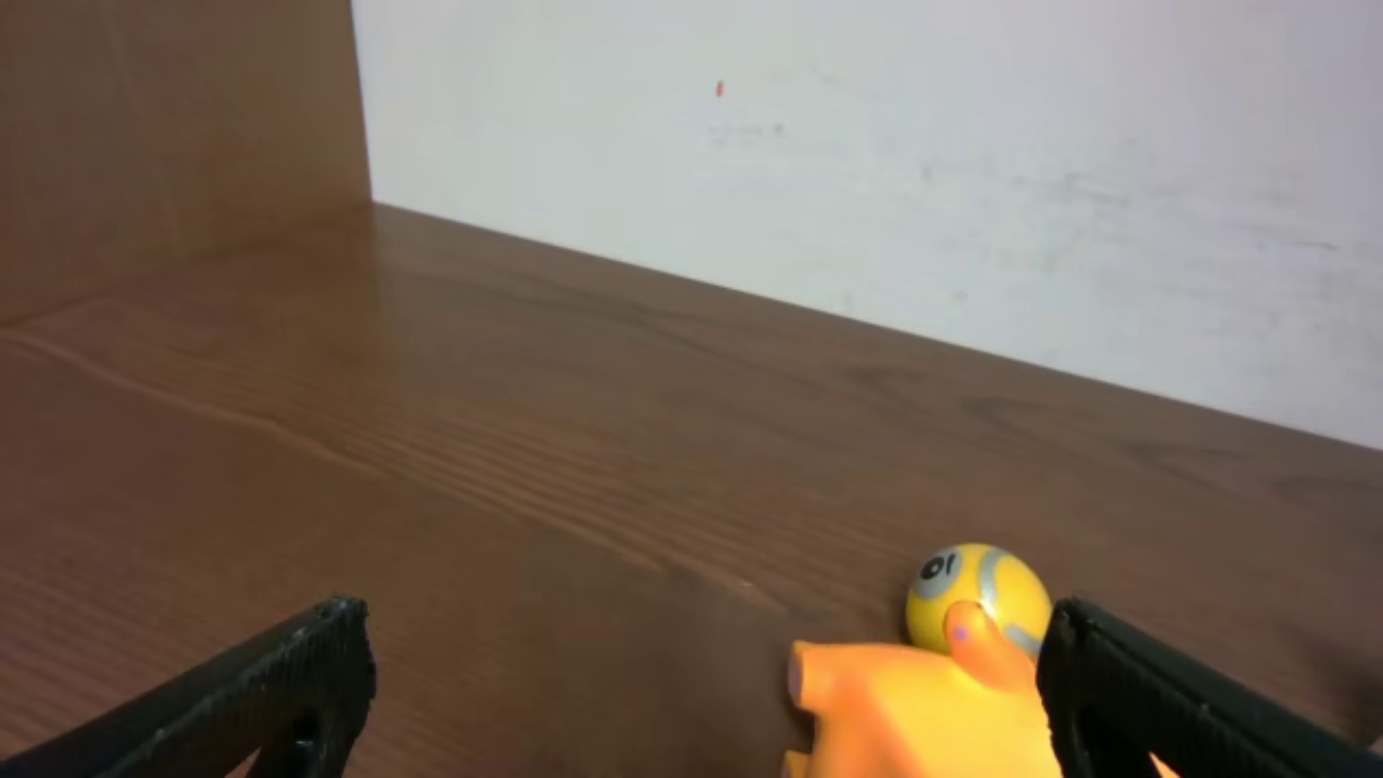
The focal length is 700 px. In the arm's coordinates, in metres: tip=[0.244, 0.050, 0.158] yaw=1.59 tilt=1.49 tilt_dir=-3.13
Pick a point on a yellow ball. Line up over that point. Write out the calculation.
Yellow ball: at (973, 571)
Where the gripper would land: below the picture
Gap right in the picture ≈ 0.129 m
Gap up in the picture ≈ 0.141 m
Picture right, in the arm's axes = (cos(yaw), sin(yaw)) = (cos(1.59), sin(1.59)) = (-0.019, 1.000)
Picture up, in the arm's axes = (-sin(yaw), cos(yaw)) = (-1.000, -0.019)
Move = gap right × picture right + gap up × picture up = 0.129 × (-0.019, 1.000) + 0.141 × (-1.000, -0.019) = (-0.143, 0.126) m
Target = tip + move = (0.244, 0.050) + (-0.143, 0.126) = (0.101, 0.176) m
Length of the move = √((-0.143)² + 0.126²) = 0.191 m
Lined up to begin with (within 0.02 m)? 0.191 ≥ 0.02, so no
